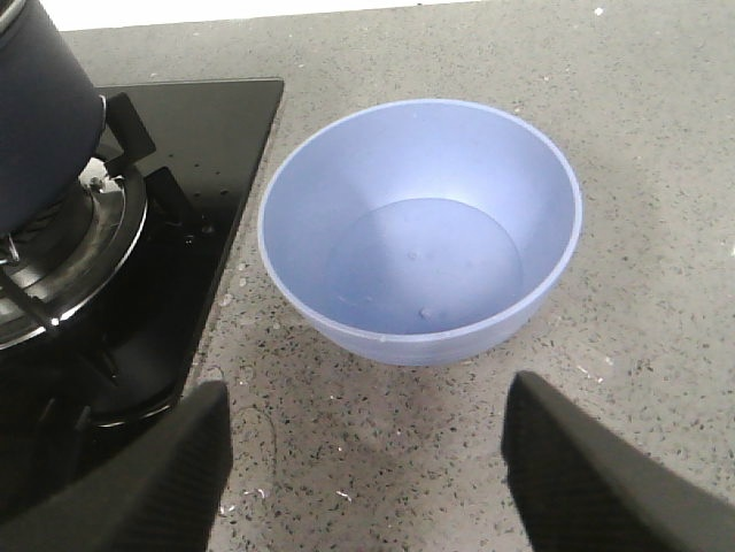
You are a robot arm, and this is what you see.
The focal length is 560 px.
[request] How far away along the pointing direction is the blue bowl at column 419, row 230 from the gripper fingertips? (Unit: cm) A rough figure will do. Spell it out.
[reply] Twenty-two centimetres
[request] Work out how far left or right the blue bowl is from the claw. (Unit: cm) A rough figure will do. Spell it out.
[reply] Right three centimetres
